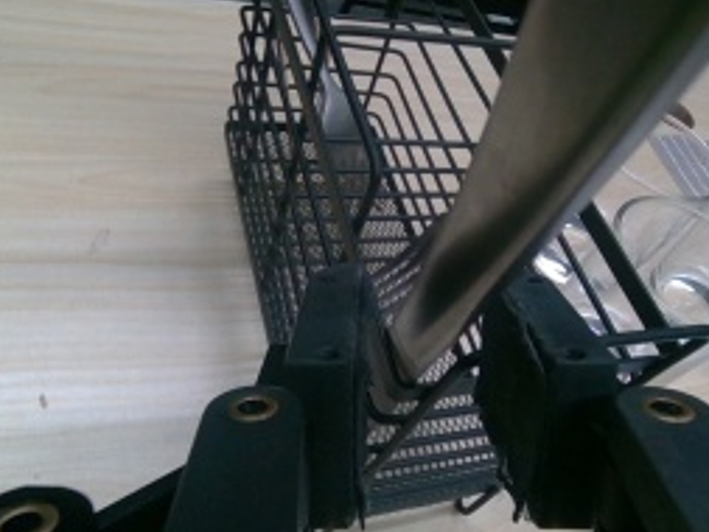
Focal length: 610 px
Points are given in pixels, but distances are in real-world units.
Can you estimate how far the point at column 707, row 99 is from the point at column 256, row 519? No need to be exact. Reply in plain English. The point at column 256, row 519 and the point at column 707, row 99 sit about 609 mm from each other.
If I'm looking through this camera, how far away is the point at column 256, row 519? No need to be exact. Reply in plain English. Judging by eye, the point at column 256, row 519 is 56 mm from the camera.
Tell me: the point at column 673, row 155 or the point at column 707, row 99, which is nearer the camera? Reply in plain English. Of the point at column 673, row 155 and the point at column 707, row 99, the one in front from the camera's view is the point at column 673, row 155.
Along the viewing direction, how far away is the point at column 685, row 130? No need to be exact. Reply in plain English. The z-distance from the camera to the point at column 685, row 130 is 492 mm.
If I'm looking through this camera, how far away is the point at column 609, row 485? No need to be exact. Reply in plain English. The z-distance from the camera to the point at column 609, row 485 is 74 mm.
